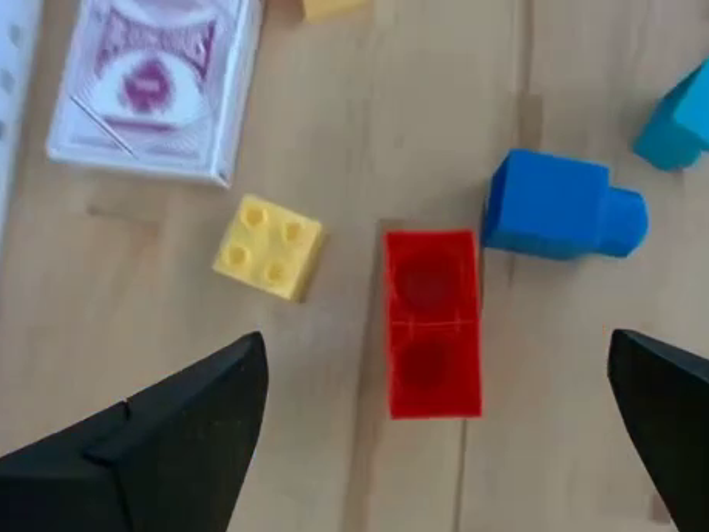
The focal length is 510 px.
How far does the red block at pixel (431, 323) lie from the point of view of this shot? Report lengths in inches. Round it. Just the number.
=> 7
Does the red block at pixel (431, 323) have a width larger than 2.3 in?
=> no
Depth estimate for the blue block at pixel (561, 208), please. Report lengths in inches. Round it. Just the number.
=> 7
